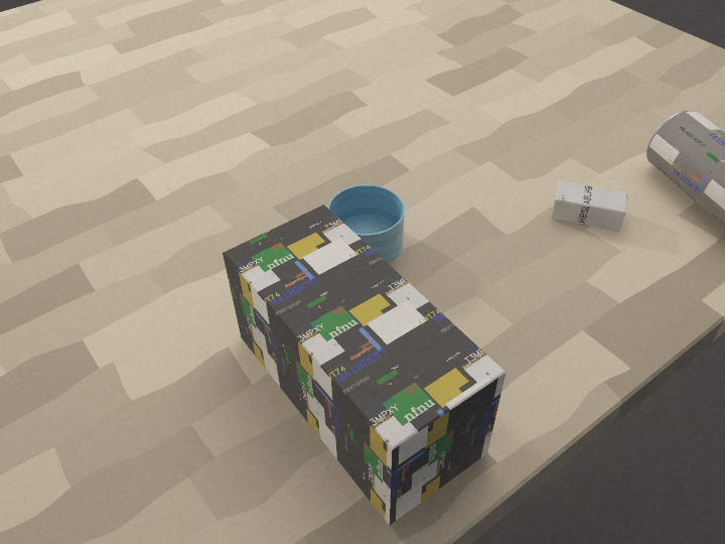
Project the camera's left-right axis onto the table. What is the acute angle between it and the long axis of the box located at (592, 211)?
~17 degrees.

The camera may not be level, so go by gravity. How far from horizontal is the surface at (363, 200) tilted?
~90 degrees.

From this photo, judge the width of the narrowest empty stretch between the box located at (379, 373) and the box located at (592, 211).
~18 cm.

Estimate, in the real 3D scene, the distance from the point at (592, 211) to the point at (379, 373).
~27 cm.

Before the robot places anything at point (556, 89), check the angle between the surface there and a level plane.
~0 degrees.

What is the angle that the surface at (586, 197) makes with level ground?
~0 degrees.

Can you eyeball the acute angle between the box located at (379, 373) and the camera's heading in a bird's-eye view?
~36 degrees.

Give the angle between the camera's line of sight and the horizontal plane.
~46 degrees.

